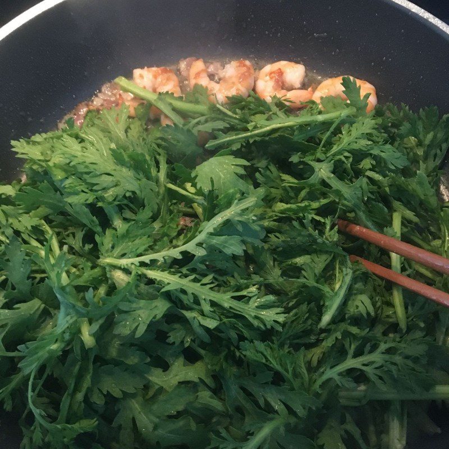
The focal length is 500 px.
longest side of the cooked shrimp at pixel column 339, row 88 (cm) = 4
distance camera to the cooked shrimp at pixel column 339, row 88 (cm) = 35
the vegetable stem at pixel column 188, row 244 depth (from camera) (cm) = 25
